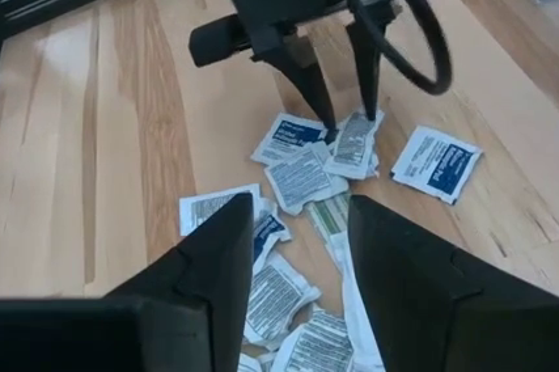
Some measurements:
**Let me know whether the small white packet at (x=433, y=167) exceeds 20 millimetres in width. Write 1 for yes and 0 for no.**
1

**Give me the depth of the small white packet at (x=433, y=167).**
289 millimetres

